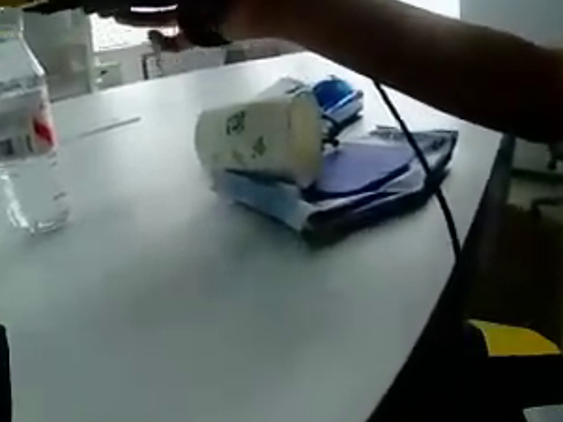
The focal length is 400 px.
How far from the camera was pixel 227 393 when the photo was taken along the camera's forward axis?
0.15 m

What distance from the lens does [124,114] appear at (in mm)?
710

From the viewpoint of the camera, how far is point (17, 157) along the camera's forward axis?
0.798 feet

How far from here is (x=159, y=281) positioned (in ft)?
0.74

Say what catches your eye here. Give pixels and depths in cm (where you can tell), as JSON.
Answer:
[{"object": "clear water bottle", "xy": [27, 142]}, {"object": "white table", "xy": [158, 325], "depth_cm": 19.0}, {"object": "paper cup", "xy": [260, 139], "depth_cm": 26.9}]

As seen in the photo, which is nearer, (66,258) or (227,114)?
(66,258)

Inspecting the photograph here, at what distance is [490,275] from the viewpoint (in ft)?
4.62

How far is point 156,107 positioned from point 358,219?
60.3 centimetres

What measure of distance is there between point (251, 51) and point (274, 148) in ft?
8.40

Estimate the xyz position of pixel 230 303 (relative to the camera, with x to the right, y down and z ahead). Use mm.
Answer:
(-26, 50, 206)

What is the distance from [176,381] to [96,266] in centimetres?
11.8

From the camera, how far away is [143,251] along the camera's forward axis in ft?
0.84

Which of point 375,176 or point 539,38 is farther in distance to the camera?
point 539,38

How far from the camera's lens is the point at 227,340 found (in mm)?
181

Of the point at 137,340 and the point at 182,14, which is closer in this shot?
the point at 137,340

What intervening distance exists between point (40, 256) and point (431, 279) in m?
0.26

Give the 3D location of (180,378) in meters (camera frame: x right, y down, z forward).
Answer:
(-0.042, 0.074, 0.158)

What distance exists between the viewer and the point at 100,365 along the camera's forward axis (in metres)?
0.16
